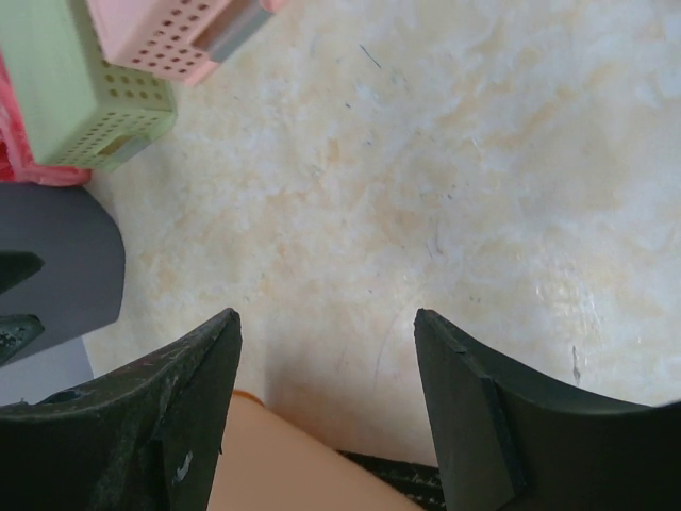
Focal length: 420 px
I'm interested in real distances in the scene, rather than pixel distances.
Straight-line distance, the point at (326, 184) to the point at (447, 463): 27.5 cm.
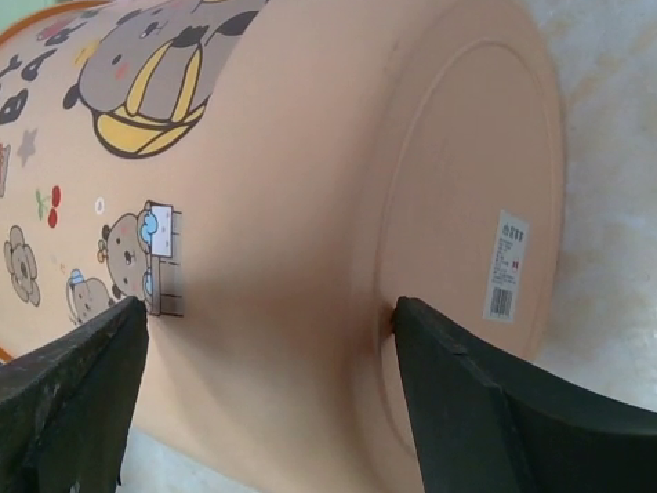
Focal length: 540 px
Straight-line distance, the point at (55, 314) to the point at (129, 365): 7.6 cm.
